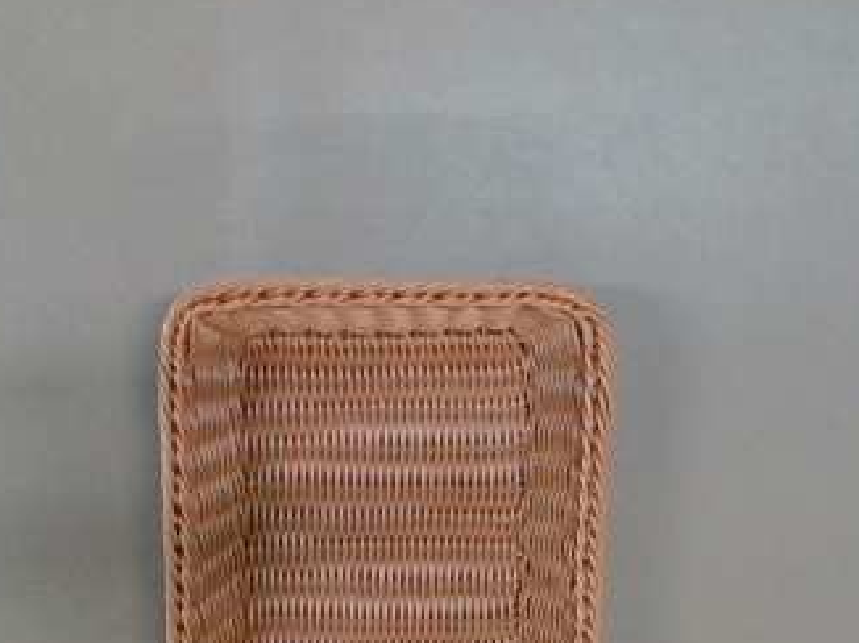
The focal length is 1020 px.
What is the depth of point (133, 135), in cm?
58.2
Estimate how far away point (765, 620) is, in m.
0.637
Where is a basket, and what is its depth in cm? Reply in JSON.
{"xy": [388, 446], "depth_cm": 61.0}
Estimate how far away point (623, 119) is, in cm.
59.0
